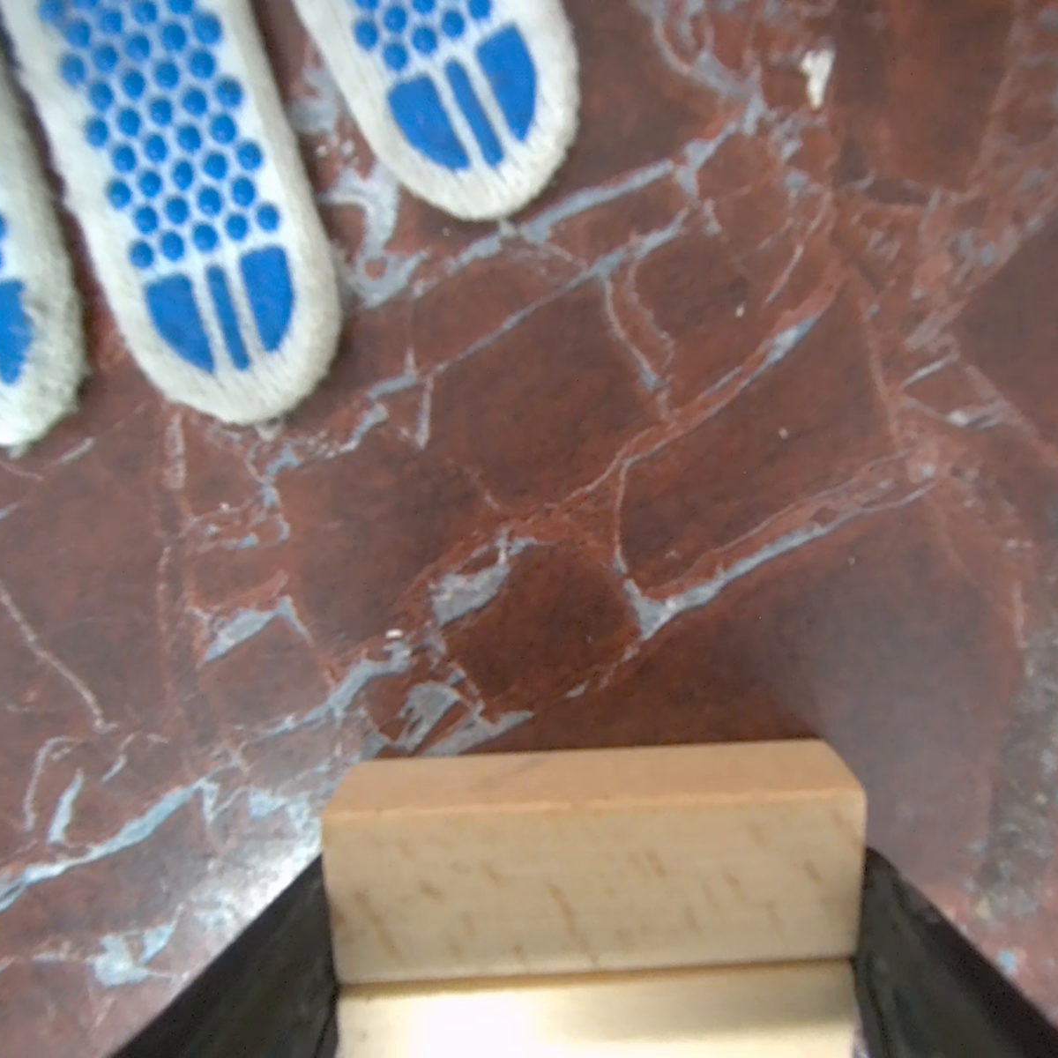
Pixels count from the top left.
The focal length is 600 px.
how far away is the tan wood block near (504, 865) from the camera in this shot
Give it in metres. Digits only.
0.082
